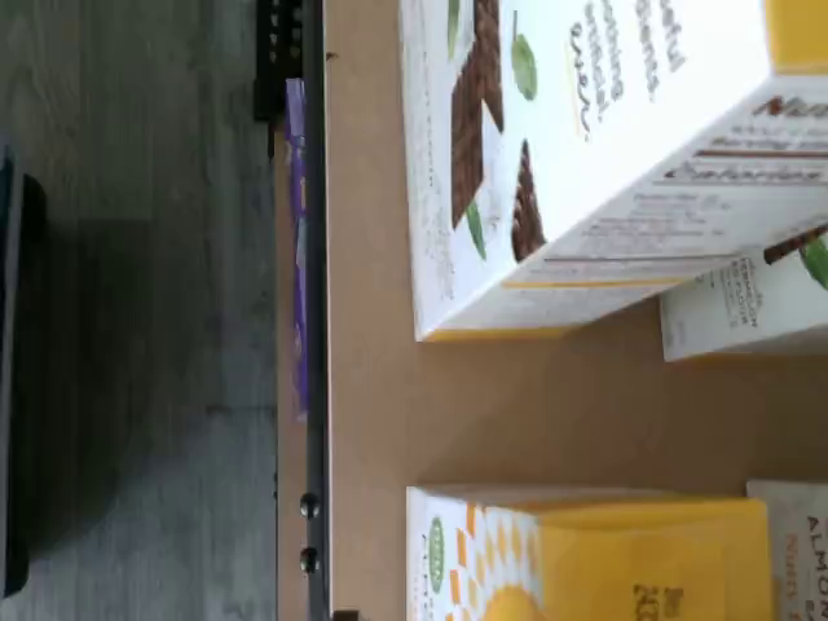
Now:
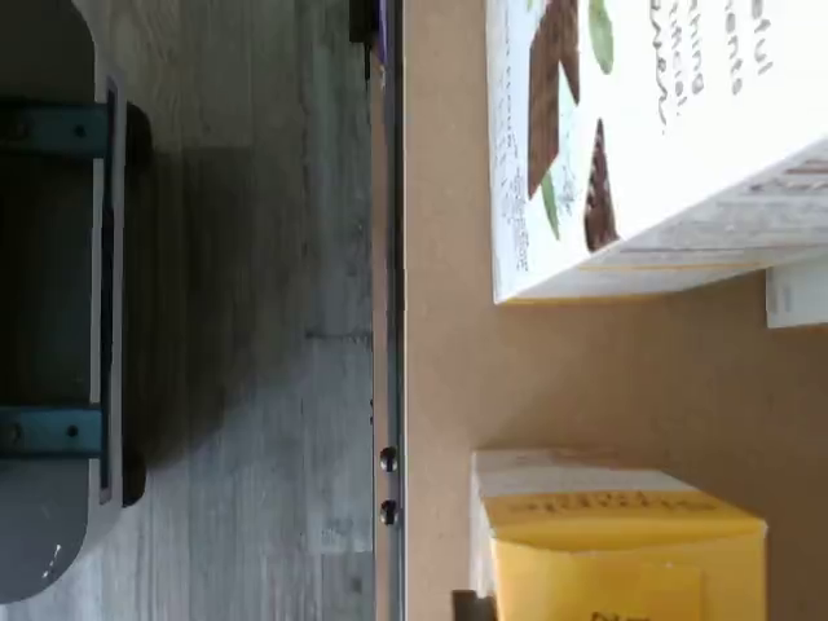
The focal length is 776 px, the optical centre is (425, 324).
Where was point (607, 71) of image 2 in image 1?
[531, 98]
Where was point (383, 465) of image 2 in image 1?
[303, 512]
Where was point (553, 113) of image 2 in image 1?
[476, 146]
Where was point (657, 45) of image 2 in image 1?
[579, 65]
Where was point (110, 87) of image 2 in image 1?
[9, 158]
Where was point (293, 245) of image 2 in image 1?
[193, 318]
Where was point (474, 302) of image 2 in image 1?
[396, 340]
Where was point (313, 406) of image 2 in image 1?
[213, 485]
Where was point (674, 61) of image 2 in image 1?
[595, 75]
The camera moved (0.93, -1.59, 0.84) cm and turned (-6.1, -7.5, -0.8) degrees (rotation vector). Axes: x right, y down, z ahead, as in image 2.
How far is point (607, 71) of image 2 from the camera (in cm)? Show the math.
In image 1: (531, 98)
Lens distortion: small
With the camera's turn undone = (531, 98) rotated by (6.1, 7.5, 0.8) degrees = (647, 0)
Parallax in y = 0 − 71 = -71 px
Pixels from centre = 0 − 324 = -324 px
Depth = (focal length × move down − pixels from centre × move ahead) / parallax = (776 × (-1.59) − (-324) × 0.84) / (-71) = (-1233.84 − (-272.16)) / (-71) = -961.68 / (-71) = 13.5 cm
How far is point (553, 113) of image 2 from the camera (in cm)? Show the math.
In image 1: (476, 146)
Lens distortion: small
With the camera's turn undone = (476, 146) rotated by (6.1, 7.5, 0.8) degrees = (586, 54)
Parallax in y = 54 − 113 = -59 px
Pixels from centre = 54 − 324 = -270 px
Depth = (focal length × move down − pixels from centre × move ahead) / parallax = (776 × (-1.59) − (-270) × 0.84) / (-59) = (-1233.84 − (-226.8)) / (-59) = -1007.04 / (-59) = 17.1 cm
